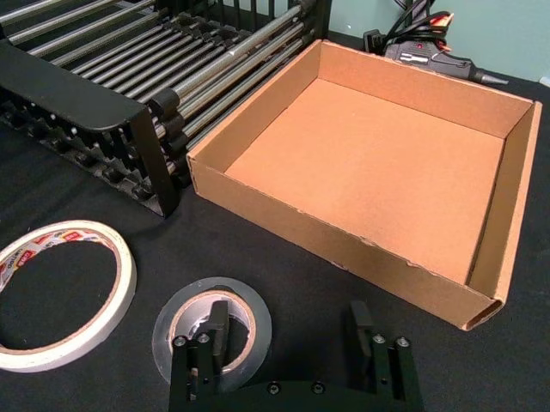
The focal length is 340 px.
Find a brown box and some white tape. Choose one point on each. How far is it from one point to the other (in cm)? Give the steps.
Brown box: at (388, 166), depth: about 27.6 cm
White tape: at (54, 355), depth: about 17.3 cm
Gap across the image: about 23.4 cm
Depth gap = 27.6 - 17.3 = 10.3 cm
Straight-line distance = sqrt(gap across the image^2 + depth gap^2) = sqrt(23.4^2 + 10.3^2) = 25.6 cm
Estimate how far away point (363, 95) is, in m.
0.34
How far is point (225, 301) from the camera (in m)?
0.19
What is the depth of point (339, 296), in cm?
20.7
